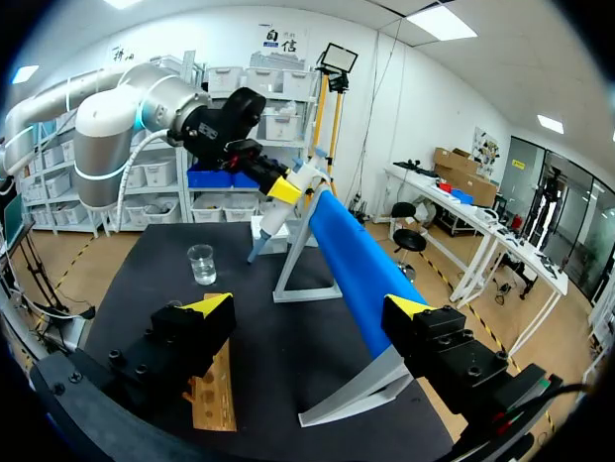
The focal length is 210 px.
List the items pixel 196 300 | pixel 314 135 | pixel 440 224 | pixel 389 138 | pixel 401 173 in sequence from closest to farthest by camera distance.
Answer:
1. pixel 196 300
2. pixel 314 135
3. pixel 401 173
4. pixel 389 138
5. pixel 440 224

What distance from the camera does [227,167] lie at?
242 mm

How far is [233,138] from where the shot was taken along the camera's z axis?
0.236 m

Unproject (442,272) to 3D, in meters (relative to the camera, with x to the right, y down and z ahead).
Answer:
(1.425, 0.449, 1.858)

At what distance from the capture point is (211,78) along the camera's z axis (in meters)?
1.244

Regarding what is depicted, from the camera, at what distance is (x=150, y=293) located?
395 mm

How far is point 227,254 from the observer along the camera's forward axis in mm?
588

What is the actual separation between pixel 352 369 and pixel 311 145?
1.722 m

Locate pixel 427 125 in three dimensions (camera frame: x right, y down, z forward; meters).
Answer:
(1.791, -1.561, 2.456)

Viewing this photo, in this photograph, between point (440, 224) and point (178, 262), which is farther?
point (440, 224)

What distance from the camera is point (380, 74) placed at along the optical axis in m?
1.972

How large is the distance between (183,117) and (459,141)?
13.120 ft

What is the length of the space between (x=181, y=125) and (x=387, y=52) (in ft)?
9.629

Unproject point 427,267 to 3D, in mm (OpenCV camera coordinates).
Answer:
(1264, 392, 1931)

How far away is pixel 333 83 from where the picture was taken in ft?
5.338

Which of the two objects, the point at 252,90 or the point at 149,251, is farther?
the point at 149,251

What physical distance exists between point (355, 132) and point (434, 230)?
72.23 inches

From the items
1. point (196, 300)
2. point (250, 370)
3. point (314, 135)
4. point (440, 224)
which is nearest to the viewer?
point (250, 370)

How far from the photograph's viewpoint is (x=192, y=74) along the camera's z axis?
1.209 meters

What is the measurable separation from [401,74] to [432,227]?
2.275 metres

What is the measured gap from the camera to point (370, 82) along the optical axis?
79.13 inches

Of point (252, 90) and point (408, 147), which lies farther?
point (408, 147)

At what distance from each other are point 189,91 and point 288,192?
208mm
